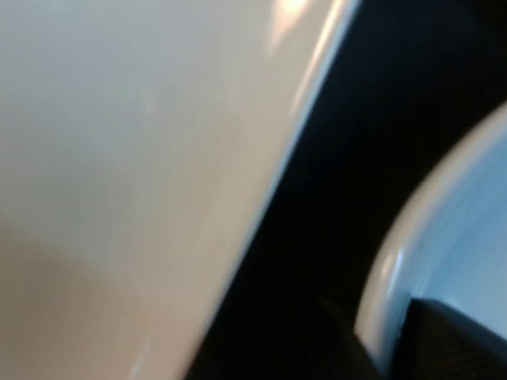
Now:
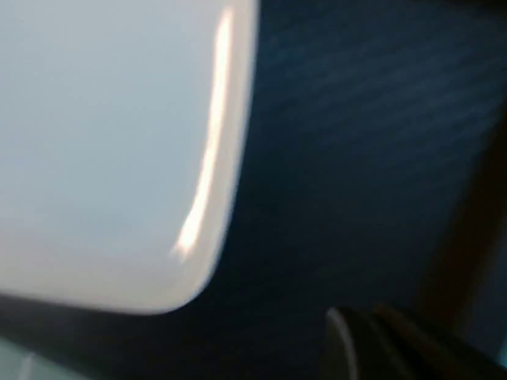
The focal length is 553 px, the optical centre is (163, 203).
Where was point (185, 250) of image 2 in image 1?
out of view
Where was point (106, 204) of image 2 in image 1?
out of view
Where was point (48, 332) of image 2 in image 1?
out of view
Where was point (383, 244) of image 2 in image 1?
out of view
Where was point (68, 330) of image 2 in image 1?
out of view
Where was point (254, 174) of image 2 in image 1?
out of view
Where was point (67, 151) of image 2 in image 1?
out of view
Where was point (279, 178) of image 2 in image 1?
out of view
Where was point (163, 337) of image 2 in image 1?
out of view
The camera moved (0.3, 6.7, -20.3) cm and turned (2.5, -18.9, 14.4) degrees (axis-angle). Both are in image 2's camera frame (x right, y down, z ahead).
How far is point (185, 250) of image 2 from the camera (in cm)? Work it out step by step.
In image 1: out of view, so can't triangulate
Estimated depth ≈ 31.2 cm
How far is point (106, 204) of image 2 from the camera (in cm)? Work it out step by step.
In image 1: out of view, so can't triangulate
Estimated depth ≈ 31.6 cm
